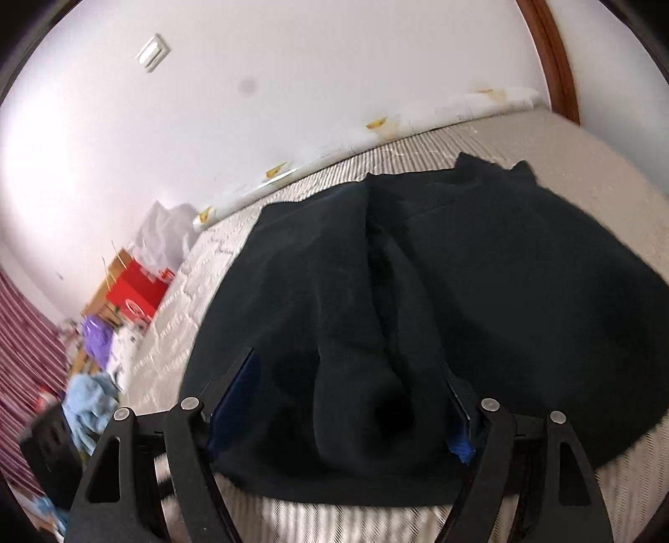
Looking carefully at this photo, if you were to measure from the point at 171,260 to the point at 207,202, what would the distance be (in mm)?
190

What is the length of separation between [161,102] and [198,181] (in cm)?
23.1

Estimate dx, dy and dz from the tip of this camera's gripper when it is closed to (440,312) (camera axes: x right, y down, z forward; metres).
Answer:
(0.061, -0.021, 0.021)

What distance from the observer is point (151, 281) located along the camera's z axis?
65.9 centimetres

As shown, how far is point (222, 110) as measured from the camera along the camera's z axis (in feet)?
1.302

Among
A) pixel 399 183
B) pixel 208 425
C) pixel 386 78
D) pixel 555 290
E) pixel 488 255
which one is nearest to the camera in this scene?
pixel 208 425

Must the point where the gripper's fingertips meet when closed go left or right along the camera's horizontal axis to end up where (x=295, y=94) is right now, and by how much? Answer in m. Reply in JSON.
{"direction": "left", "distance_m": 0.086}

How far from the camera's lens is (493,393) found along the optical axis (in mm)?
108

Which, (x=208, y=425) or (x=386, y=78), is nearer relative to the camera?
(x=208, y=425)

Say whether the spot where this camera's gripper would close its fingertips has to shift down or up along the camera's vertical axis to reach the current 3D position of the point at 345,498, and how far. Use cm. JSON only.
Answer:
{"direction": "down", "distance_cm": 8.1}

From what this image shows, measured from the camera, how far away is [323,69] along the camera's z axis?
1.156ft

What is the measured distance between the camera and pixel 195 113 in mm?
390

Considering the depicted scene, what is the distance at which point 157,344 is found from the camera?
15.76 inches

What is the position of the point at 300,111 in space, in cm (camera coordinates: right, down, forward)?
(-7.9, -34.6, 41.9)

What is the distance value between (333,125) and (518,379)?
0.515 metres

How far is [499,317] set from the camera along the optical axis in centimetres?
13.1

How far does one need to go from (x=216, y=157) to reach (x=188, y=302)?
0.326 metres

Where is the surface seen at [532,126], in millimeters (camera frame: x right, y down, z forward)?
(321, -269, 277)

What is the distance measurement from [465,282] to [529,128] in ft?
1.195

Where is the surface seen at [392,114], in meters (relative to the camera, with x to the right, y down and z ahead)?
(0.105, -0.343, 0.421)

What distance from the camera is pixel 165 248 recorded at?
22.60 inches

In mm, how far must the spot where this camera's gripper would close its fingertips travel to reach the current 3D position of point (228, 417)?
68

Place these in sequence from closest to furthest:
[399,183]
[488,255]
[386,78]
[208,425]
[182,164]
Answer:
[208,425]
[488,255]
[399,183]
[386,78]
[182,164]

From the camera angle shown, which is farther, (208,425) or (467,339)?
(467,339)

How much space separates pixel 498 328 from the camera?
0.127m

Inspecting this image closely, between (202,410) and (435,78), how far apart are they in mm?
574
